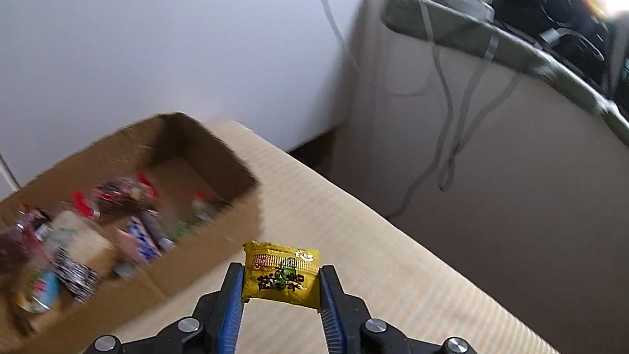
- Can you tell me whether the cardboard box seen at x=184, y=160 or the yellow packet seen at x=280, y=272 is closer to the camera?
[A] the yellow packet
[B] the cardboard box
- [A]
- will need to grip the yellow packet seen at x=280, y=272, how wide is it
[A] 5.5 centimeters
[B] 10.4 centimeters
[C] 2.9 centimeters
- [C]
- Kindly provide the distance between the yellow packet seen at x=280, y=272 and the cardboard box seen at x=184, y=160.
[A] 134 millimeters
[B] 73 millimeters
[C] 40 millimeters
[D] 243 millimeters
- [D]
